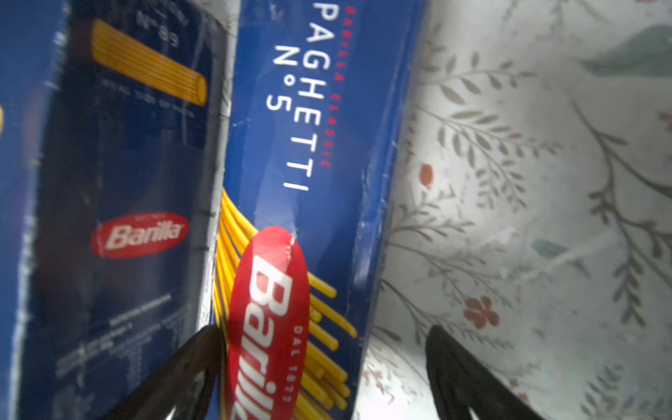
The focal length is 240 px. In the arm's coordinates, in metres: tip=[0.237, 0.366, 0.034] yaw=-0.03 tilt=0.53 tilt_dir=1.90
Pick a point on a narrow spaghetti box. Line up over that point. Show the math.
Narrow spaghetti box: pixel (309, 145)
Spot straight below the gripper: (321, 339)
Error right in the image ≈ 0.000 m
Error up in the image ≈ 0.069 m
Image right, in the arm's axes = (cos(yaw), sin(yaw)) = (cos(-0.03), sin(-0.03)) = (1.000, -0.030)
Image up, in the arm's axes = (-sin(yaw), cos(yaw)) = (0.030, 1.000)
Move = error right × image right + error up × image up = 0.000 × (1.000, -0.030) + 0.069 × (0.030, 1.000) = (0.002, 0.069) m
Target = tip + move = (0.237, 0.366) + (0.002, 0.069) = (0.239, 0.435) m
Length of the move = √(0.002² + 0.069²) = 0.069 m
Lined up before moving (within 0.02 m)? 0.069 ≥ 0.02, so no
